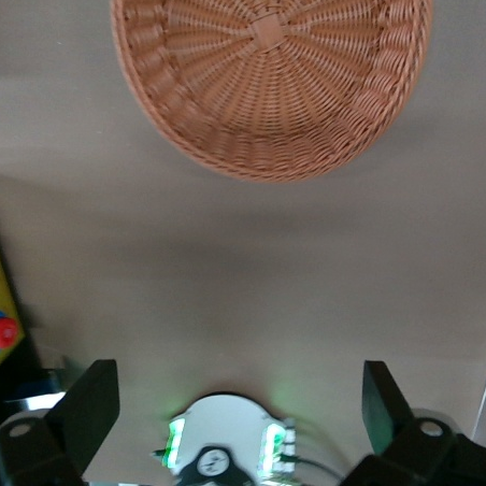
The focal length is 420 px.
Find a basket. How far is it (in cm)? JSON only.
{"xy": [270, 72], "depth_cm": 44.1}
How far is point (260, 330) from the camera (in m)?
0.612
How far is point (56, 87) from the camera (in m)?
0.474
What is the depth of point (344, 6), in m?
0.406
